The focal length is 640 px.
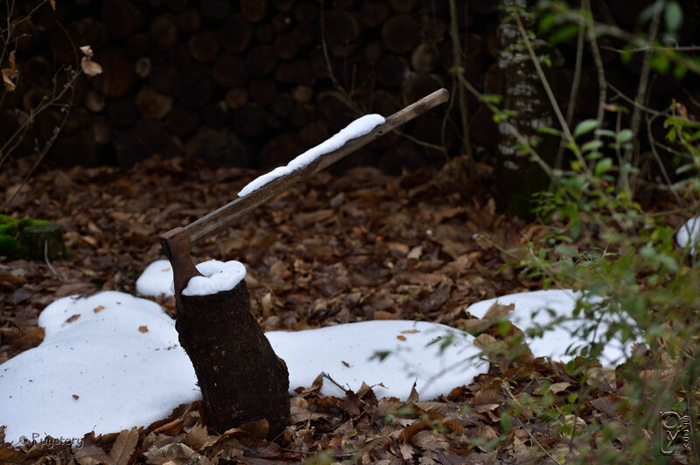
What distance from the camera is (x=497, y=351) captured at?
1.37 meters

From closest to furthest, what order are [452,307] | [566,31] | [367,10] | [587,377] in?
1. [566,31]
2. [587,377]
3. [452,307]
4. [367,10]

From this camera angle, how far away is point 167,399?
2.46m

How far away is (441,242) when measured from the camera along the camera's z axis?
161 inches

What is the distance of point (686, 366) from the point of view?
118cm

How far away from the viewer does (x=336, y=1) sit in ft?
17.2

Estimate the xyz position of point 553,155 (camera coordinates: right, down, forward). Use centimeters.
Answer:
(137, -52, 430)

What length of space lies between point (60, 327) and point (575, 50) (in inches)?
148

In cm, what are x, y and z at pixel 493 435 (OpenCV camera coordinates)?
(50, 70, 222)

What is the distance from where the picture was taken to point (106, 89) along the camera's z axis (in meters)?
6.08

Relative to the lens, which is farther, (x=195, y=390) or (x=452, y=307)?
(x=452, y=307)

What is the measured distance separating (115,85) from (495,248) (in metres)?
4.02

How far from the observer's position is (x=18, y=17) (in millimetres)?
5727

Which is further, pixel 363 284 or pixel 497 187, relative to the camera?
pixel 497 187

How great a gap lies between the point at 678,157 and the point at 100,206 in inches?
192

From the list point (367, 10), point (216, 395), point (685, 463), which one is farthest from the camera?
point (367, 10)

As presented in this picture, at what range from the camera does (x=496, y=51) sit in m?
4.80

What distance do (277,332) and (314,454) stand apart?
0.90 meters

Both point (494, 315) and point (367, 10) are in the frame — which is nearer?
point (494, 315)

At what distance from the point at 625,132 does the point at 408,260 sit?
9.25 feet

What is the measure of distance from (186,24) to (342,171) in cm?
193

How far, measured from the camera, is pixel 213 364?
2.15 metres

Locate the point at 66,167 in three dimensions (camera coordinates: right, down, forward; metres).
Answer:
(-2.83, -0.65, 6.39)
